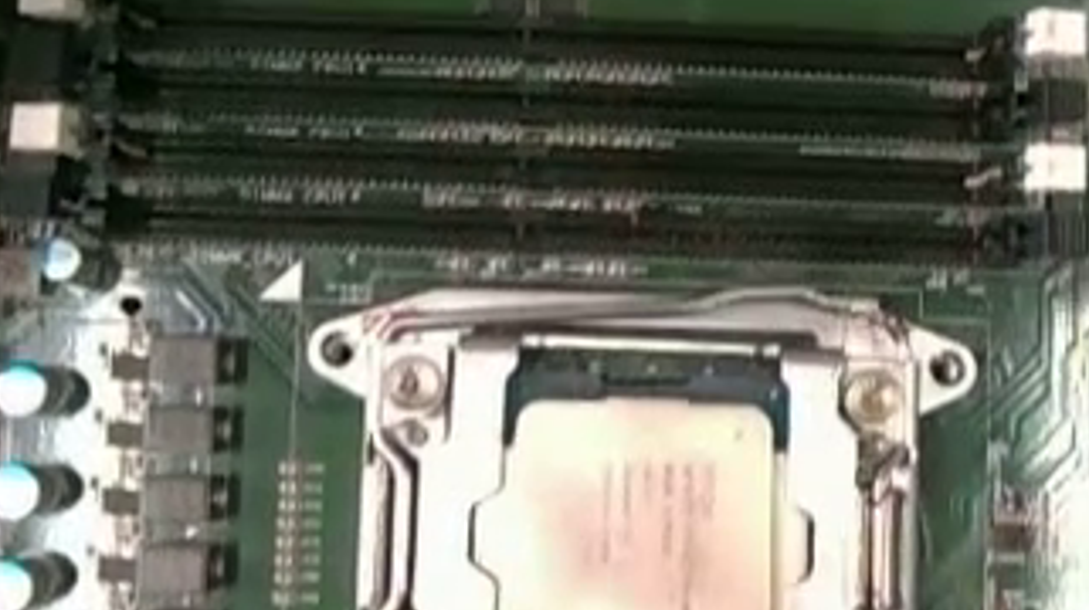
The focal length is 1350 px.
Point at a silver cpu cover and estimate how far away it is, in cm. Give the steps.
Pixel: (639, 540)
Opposite edges: (361, 545), (910, 545)
Span in the image = 910 - 361 = 549 px
Real span ≈ 8.2 cm
Depth = focal length * real span / span in the image = 1350 * 8.2 / 549 = 20.2 cm
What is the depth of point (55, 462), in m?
0.202
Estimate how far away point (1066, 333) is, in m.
0.213
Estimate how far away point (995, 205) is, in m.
0.206
